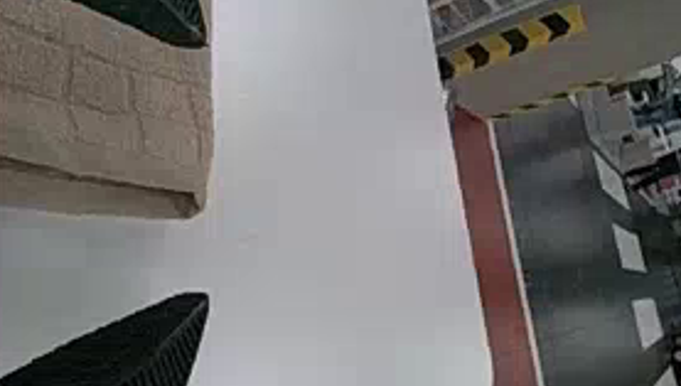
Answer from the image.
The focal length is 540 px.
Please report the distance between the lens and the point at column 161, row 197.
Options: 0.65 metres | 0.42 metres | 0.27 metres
0.27 metres
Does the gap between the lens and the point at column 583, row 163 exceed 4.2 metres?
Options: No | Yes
Yes
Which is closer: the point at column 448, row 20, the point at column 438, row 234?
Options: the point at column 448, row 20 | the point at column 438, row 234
the point at column 438, row 234
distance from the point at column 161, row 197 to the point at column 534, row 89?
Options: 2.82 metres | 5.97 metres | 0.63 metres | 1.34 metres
2.82 metres
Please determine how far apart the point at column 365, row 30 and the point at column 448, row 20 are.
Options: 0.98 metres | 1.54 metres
1.54 metres
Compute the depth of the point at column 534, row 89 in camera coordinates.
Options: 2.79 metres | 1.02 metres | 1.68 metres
2.79 metres
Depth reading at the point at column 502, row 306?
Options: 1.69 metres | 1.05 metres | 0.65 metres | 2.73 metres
2.73 metres
